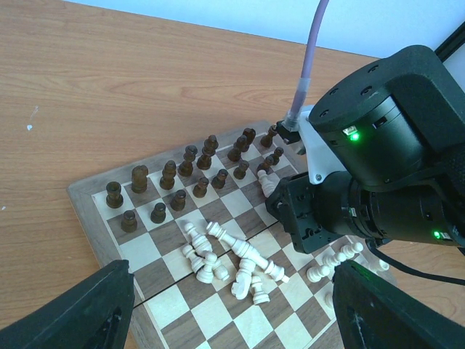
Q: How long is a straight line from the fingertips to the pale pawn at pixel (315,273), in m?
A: Roughly 0.249 m.
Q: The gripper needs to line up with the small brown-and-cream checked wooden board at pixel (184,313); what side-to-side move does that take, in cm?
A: 4.5 cm left.
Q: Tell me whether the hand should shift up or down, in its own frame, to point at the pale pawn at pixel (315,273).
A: Down.
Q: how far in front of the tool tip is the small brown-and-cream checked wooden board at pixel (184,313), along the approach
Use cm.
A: Roughly 11.2 cm.
